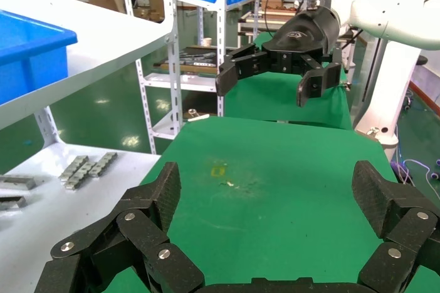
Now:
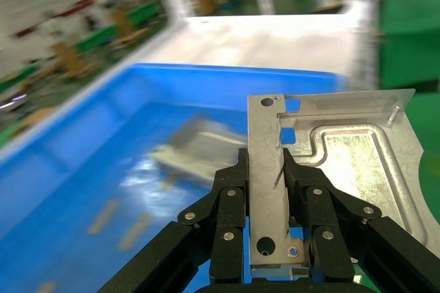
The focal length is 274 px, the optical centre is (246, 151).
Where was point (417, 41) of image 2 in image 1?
[255, 86]
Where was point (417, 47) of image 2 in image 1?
[255, 91]
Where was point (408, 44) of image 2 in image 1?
[249, 87]
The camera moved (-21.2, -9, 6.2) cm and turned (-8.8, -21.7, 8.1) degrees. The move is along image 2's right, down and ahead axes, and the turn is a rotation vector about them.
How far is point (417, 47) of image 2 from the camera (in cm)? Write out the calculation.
In image 1: (255, 91)
Lens distortion: small
Without the rotation = (255, 91) rotated by (8.8, 21.7, -8.1) degrees = (355, 28)
Shift in x = 355 − 417 = -62 px
Pixels from centre = 355 − 246 = 109 px
Depth = (focal length × move right − pixels from centre × move ahead) ÷ shift = (274 × (-21.2) − 109 × 6.2) ÷ (-62) = (-5808.8 − 675.8) ÷ (-62) = -6484.6 ÷ (-62) = 104.6 cm
